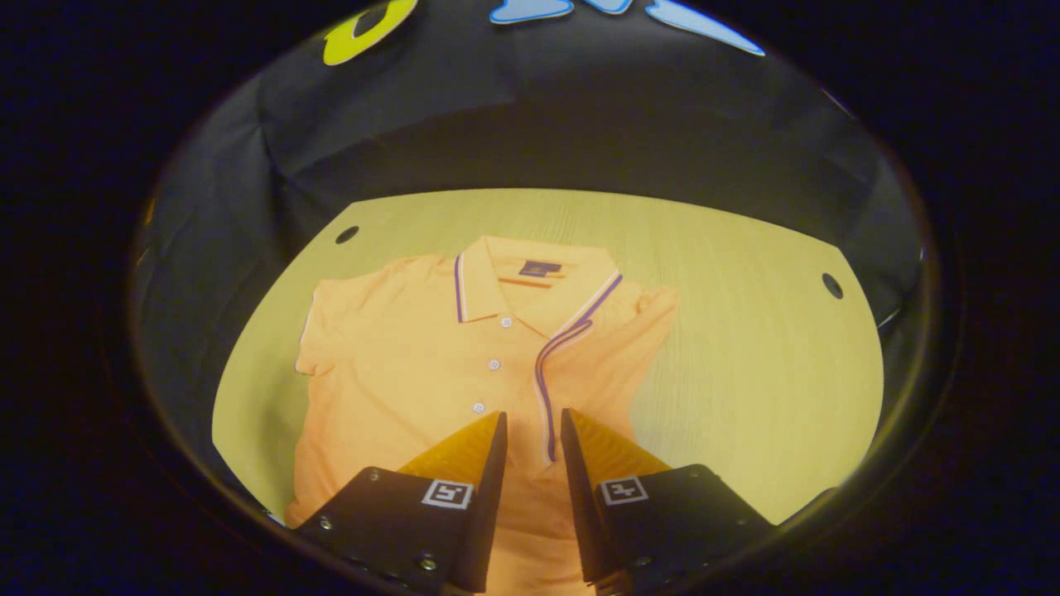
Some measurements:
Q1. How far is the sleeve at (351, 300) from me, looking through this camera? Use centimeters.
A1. Approximately 27.2 cm

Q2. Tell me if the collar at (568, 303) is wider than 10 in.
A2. No

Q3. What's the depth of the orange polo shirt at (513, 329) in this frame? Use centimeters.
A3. Approximately 23.7 cm

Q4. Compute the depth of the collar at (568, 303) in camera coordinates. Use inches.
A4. Approximately 9.9 in

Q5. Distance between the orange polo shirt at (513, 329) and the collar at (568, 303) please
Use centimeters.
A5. Approximately 6.0 cm

